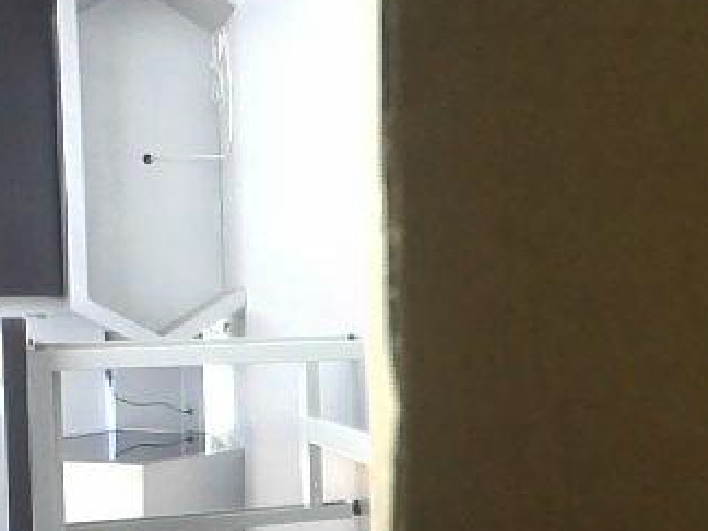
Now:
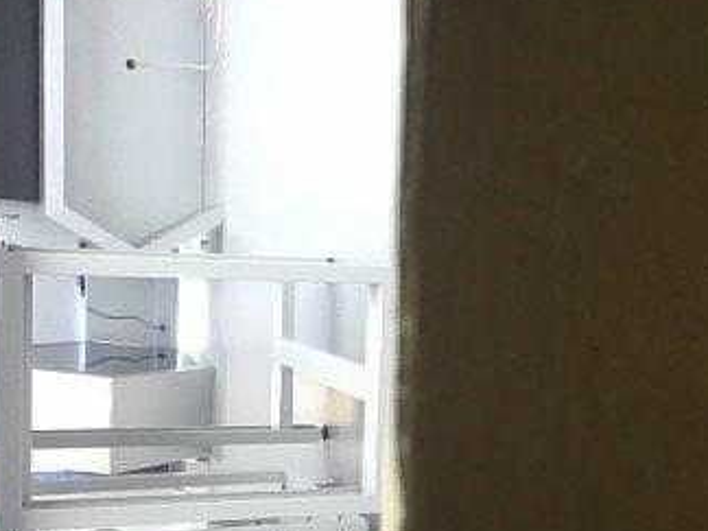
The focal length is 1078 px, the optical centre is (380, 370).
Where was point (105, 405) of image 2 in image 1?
[137, 493]
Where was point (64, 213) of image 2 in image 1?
[89, 306]
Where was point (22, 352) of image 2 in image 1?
[54, 446]
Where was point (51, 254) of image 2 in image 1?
[78, 350]
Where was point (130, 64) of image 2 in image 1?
[147, 159]
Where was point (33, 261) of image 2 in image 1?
[61, 358]
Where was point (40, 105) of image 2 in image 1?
[61, 204]
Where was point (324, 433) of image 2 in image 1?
[356, 508]
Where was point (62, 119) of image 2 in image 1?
[83, 215]
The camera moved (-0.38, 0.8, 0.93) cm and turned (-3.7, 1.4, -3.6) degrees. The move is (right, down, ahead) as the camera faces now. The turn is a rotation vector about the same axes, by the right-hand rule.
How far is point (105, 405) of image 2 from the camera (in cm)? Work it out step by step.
Same point in image 1: (137, 493)
Lens distortion: small
With the camera's turn undone = (137, 493) rotated by (3.7, -1.4, 3.6) degrees = (105, 407)
Parallax in y = 407 - 405 = 2 px, too small to triangulate
Depth by eye: about 473.8 cm
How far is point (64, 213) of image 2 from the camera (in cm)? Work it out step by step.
Same point in image 1: (89, 306)
Lens distortion: small
With the camera's turn undone = (89, 306) rotated by (3.7, -1.4, 3.6) degrees = (65, 216)
Parallax in y = 216 - 213 = 3 px, too small to triangulate
Depth by eye: about 460.8 cm
